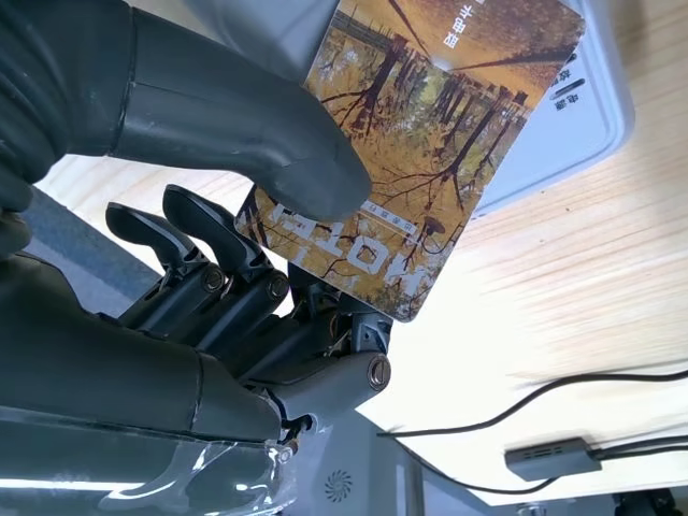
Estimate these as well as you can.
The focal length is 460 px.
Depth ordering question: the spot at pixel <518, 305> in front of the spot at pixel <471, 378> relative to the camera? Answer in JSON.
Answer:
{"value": true}
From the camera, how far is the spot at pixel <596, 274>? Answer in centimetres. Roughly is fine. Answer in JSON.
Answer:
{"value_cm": 23}
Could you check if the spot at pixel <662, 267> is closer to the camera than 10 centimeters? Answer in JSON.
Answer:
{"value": false}
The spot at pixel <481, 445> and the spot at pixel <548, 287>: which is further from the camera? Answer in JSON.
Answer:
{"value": "spot at pixel <481, 445>"}
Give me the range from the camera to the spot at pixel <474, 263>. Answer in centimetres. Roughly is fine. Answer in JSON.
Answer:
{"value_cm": 23}
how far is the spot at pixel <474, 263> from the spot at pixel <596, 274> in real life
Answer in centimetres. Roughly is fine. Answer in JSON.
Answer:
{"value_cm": 6}
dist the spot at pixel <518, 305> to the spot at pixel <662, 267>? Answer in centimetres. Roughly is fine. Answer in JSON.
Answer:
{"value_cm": 7}
